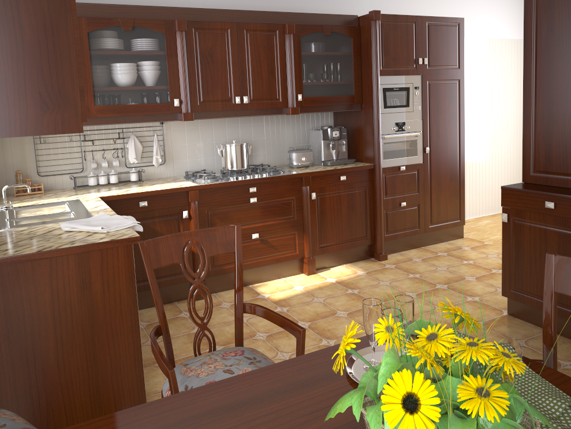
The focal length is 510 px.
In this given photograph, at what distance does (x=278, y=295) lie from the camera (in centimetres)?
367

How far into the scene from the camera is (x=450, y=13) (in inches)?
201

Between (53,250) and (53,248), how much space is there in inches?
0.8

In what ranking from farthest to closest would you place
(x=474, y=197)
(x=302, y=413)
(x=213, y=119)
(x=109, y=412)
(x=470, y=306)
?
(x=474, y=197)
(x=213, y=119)
(x=470, y=306)
(x=109, y=412)
(x=302, y=413)

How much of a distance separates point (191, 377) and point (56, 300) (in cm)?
88

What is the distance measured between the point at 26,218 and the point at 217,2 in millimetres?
2310

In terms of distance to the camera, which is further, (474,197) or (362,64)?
(474,197)

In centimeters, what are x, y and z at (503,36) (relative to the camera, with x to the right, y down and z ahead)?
(241, -196, 550)

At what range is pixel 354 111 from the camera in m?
4.34

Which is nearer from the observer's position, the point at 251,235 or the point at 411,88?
the point at 251,235

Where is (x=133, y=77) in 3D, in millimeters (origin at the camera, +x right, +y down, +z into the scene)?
(-1016, -912, 3336)

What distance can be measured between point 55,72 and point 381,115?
2.84 m

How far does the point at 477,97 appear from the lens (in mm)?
5446

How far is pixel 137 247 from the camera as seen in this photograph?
11.2 feet

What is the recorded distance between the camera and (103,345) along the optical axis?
2.17 meters

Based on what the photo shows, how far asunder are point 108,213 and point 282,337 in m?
1.20

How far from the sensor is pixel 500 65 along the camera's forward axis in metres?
5.54

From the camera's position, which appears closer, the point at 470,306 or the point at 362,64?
the point at 470,306

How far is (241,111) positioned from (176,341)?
1683 millimetres

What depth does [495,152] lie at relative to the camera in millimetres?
5700

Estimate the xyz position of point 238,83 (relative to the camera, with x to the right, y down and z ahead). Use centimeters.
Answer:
(-35, -96, 368)

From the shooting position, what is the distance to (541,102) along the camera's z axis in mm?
2842

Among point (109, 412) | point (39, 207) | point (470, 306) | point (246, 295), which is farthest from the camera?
point (246, 295)
